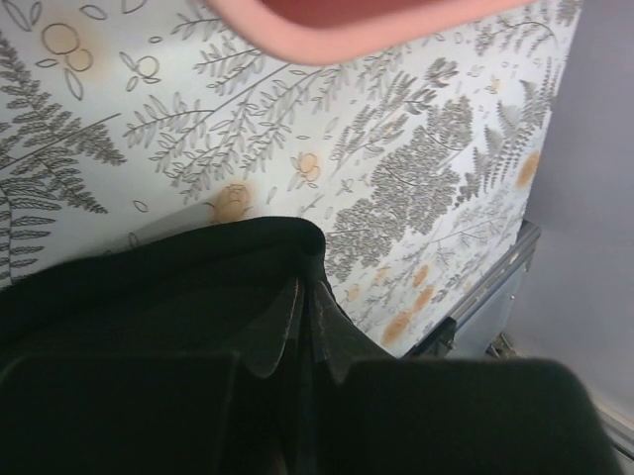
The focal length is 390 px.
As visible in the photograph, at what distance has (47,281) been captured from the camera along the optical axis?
5.20 inches

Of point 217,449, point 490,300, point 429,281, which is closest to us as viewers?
point 217,449

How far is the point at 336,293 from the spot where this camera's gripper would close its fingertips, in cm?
11.7

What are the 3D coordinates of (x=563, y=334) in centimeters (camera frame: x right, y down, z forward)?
(38.8, 14.3, 58.7)

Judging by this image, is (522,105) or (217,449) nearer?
(217,449)

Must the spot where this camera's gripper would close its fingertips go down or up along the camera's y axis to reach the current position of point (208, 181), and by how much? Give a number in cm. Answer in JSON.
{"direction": "up", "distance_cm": 4.2}

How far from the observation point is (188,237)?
16.2 cm

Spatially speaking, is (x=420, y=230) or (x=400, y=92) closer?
(x=400, y=92)

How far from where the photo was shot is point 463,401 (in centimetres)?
3.1

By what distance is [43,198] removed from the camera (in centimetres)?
12.1

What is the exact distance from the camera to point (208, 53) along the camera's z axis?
135mm

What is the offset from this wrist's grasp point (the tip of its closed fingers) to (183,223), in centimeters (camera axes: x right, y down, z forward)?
(-5.0, -2.5, 1.0)

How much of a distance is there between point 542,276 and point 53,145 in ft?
2.015

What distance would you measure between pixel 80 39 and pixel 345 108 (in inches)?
4.54

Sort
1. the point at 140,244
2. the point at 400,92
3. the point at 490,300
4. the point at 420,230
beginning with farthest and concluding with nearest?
1. the point at 490,300
2. the point at 420,230
3. the point at 400,92
4. the point at 140,244

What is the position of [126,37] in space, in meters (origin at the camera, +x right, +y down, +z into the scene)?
(-0.055, -0.062, 0.116)

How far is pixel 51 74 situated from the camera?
0.109 meters

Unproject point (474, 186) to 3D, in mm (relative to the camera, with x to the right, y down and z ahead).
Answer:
(140, -47, 329)

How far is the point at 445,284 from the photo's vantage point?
1.292ft

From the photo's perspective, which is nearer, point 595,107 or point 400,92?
point 400,92

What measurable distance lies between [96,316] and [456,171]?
257 mm

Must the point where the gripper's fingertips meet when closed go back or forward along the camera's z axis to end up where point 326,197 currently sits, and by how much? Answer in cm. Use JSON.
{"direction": "forward", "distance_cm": 6.1}

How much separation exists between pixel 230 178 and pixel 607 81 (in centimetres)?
38.7

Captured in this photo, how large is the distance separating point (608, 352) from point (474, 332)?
0.610 ft

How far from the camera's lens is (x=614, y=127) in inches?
14.77

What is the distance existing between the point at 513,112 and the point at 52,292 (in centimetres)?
33.7

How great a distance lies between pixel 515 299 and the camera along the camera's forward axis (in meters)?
0.626
